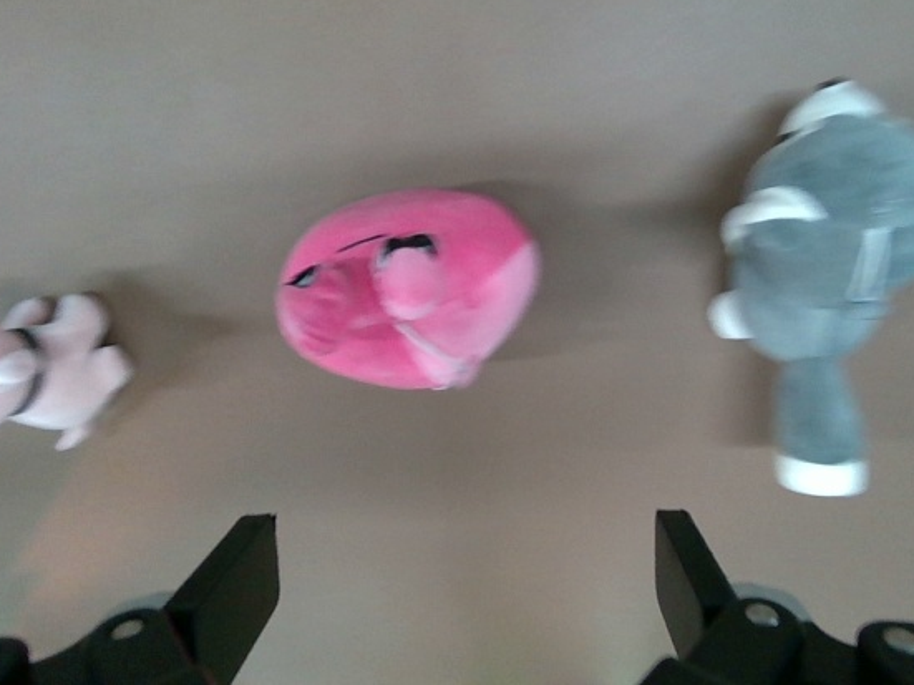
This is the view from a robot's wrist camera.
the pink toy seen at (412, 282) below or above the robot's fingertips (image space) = above
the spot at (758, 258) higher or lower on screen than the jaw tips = higher
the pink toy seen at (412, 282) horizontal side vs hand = left
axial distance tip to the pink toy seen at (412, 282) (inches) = 8
